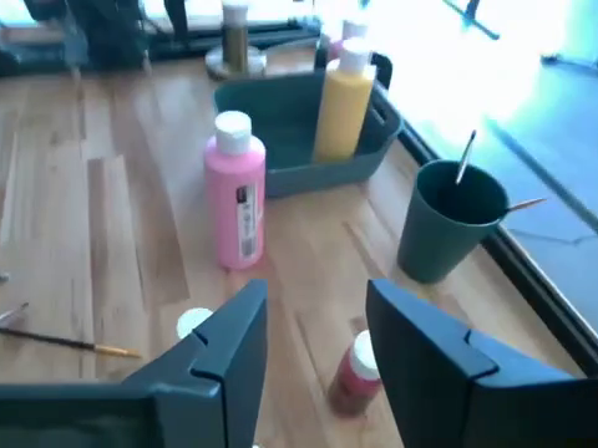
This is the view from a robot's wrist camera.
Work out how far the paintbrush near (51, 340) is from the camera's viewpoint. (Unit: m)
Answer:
Roughly 0.345 m.
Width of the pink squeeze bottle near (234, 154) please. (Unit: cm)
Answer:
My estimate is 4.5 cm.
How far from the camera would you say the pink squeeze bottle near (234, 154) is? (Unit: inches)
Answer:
Its depth is about 12.0 in.
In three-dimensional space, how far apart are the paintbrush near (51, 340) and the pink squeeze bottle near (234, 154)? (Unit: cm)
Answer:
It comes to 22.7 cm.
